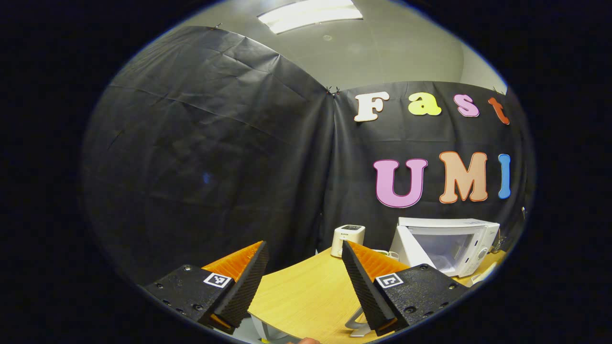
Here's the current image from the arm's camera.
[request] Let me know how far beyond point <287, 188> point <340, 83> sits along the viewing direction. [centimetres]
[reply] 47.2 centimeters.
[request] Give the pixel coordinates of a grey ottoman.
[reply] The camera can't see the grey ottoman from here.
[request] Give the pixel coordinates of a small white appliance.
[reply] <347, 235>
